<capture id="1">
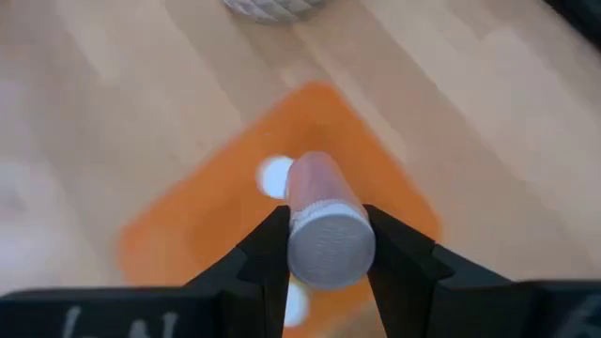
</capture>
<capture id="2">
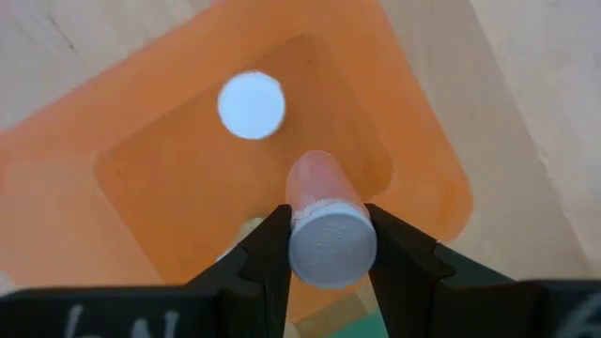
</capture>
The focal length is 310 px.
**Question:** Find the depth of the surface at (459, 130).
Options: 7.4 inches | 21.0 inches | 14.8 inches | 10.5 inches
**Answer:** 7.4 inches

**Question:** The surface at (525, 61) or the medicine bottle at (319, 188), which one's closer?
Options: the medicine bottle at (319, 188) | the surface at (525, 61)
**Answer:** the medicine bottle at (319, 188)

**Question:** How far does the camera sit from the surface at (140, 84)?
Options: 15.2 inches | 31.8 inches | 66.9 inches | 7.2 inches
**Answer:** 7.2 inches

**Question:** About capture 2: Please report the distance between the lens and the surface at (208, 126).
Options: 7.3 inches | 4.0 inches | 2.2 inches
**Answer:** 7.3 inches

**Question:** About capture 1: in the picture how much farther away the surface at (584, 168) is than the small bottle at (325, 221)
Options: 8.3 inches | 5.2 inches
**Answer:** 5.2 inches

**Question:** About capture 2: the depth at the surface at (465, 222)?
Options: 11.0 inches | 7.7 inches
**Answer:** 7.7 inches

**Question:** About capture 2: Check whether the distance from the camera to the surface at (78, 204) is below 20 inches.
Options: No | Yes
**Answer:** Yes

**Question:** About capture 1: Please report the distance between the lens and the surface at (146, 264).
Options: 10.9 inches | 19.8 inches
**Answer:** 10.9 inches

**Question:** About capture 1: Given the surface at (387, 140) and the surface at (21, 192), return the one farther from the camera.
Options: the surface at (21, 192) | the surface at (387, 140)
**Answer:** the surface at (21, 192)

